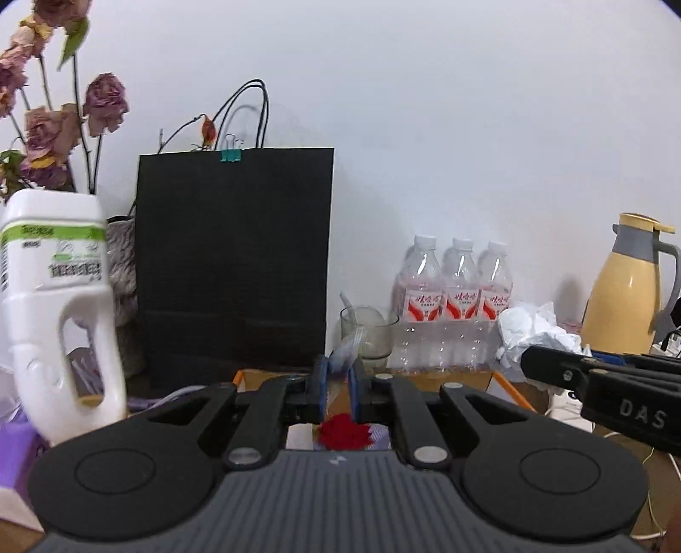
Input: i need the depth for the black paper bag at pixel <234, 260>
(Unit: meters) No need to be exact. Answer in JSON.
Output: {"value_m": 0.35}
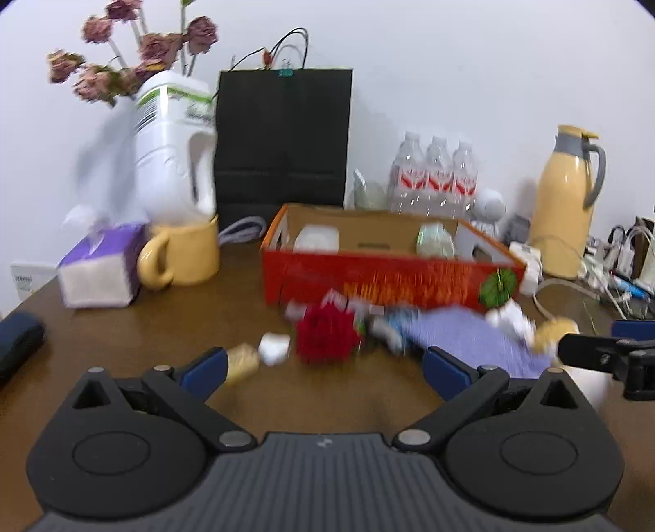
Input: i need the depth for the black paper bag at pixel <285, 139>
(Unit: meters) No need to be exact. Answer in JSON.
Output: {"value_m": 0.50}
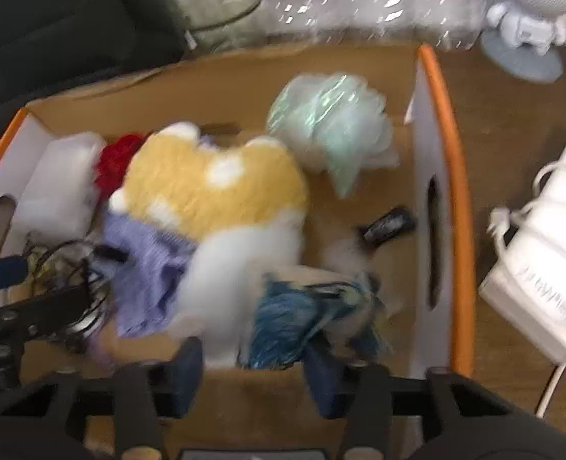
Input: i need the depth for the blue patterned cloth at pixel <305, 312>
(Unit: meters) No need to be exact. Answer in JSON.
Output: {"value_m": 0.14}
